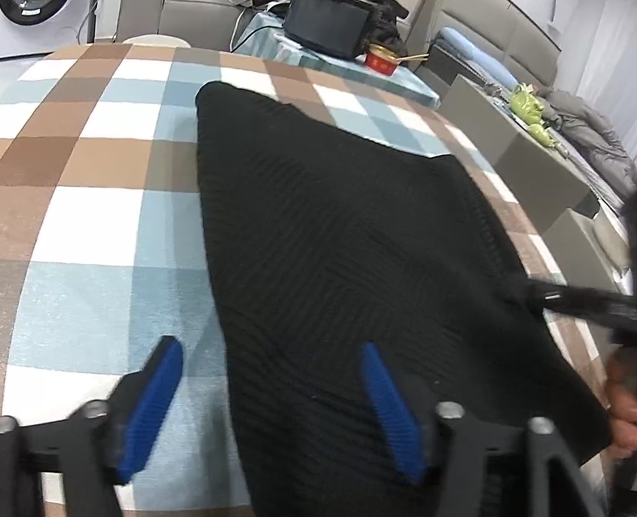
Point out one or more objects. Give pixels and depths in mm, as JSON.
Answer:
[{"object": "black box", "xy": [326, 18], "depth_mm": 879}, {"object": "red bowl", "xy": [383, 61], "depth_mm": 1043}, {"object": "plaid tablecloth", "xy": [52, 218], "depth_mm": 185}, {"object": "black knitted garment", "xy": [353, 262], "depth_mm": 228}]

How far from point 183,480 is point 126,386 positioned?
0.088m

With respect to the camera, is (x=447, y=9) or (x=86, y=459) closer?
(x=86, y=459)

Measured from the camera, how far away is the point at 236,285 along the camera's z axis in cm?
18.0

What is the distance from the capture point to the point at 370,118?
1.550ft

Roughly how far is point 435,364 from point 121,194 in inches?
9.92

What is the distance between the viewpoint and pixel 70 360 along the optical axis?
139 millimetres

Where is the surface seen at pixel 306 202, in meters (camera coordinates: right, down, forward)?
(-0.008, -0.040, 0.242)

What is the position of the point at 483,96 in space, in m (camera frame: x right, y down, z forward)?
(0.516, -0.481, 0.860)

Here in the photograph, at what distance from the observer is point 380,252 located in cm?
24.6

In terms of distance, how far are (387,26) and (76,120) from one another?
4.906 feet

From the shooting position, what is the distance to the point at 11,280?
0.489 ft

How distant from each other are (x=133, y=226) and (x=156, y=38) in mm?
1459

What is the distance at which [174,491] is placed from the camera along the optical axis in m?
0.125

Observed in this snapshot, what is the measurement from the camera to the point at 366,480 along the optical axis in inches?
5.44

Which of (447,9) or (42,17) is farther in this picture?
(447,9)

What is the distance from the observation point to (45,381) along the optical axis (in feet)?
0.416

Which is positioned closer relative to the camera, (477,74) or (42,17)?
(42,17)
